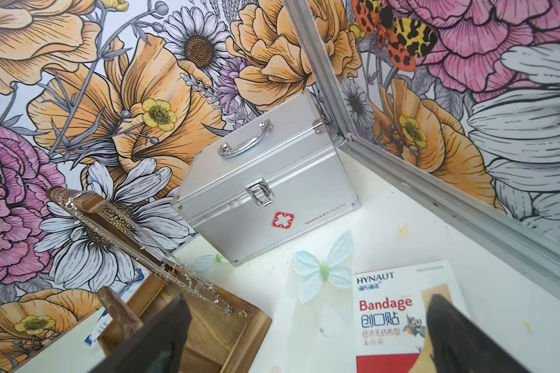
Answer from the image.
Q1. Tell me the up/down offset of the bandage box at <389, 311> relative to the end effector's line of sight in the wrist image. Give it in cm. Just the number. Count up as positive.
A1. -12.8

Q2. left or right to line up w/ the bandage box at <389, 311>?
A2. right

Q3. Is the gripper going to be short of the bandage box at <389, 311> even after moving 20 cm in the direction it points? True or false?
A3. false

